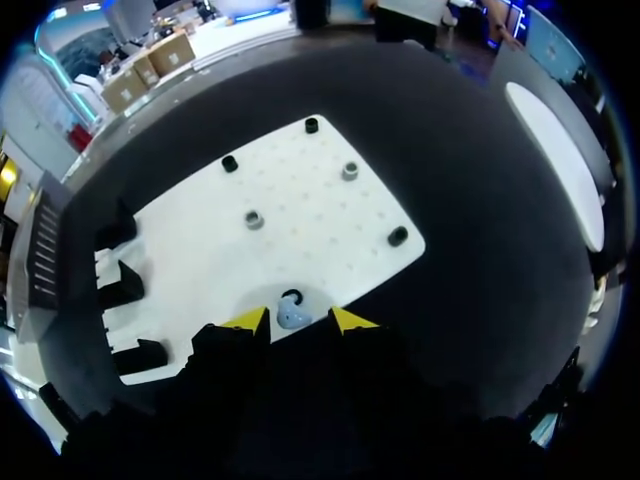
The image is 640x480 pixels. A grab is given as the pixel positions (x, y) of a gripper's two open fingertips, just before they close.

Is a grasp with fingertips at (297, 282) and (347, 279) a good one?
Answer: No

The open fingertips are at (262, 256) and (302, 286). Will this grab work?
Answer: No

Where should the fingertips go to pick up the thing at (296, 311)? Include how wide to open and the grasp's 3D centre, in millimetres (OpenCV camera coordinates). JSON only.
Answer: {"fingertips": [[277, 297], [320, 329]], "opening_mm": 33, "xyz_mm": [-6, 49, 122]}

